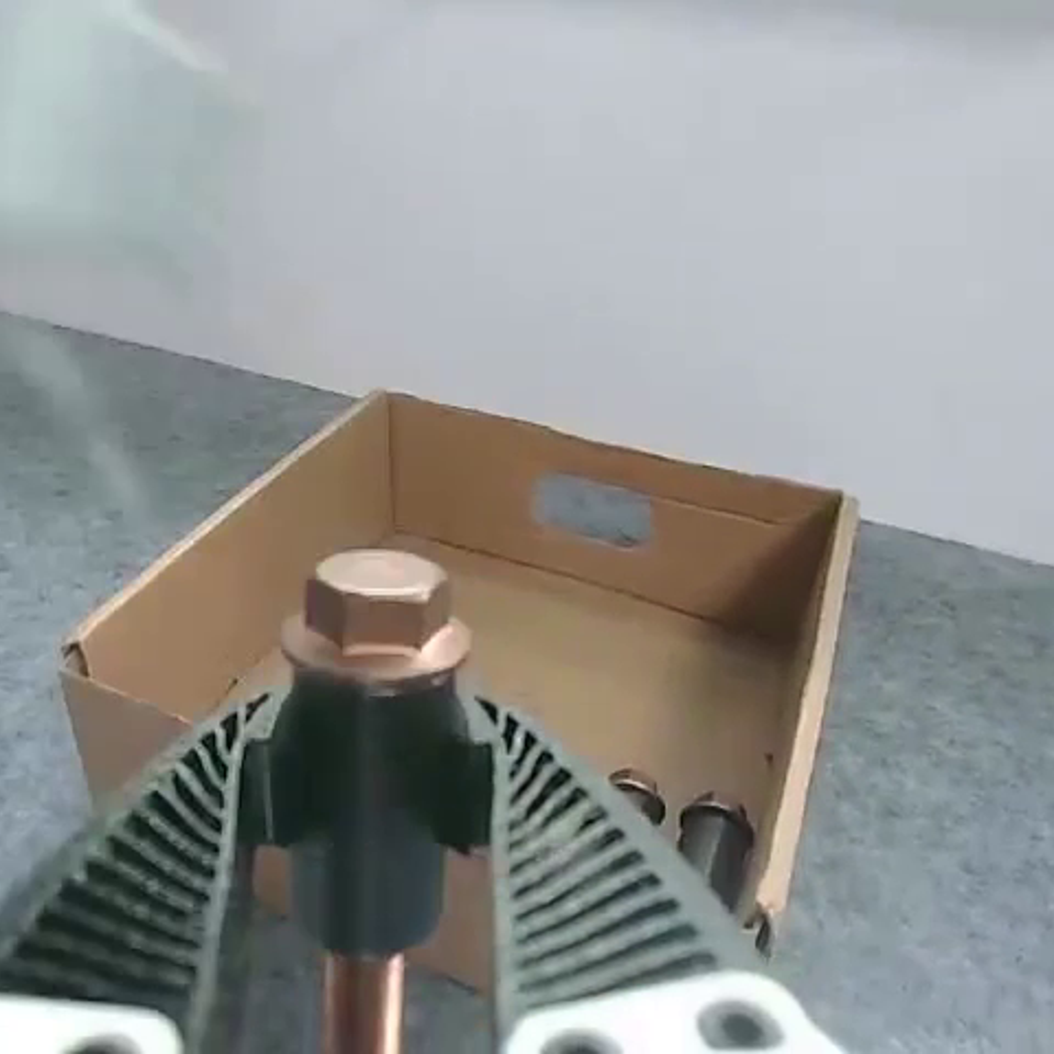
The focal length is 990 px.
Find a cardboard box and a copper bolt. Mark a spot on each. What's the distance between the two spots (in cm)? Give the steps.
Cardboard box: at (666, 637), depth ~ 38.8 cm
Copper bolt: at (378, 624), depth ~ 10.3 cm
Gap in the image plane ~ 8.7 cm
Depth gap = 38.8 - 10.3 = 28.5 cm
Total distance = sqrt(gap in the image plane**2 + depth gap**2) = sqrt(8.7**2 + 28.5**2) = 29.8 cm
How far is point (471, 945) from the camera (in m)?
0.240
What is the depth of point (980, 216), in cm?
40.2
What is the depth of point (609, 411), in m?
0.504
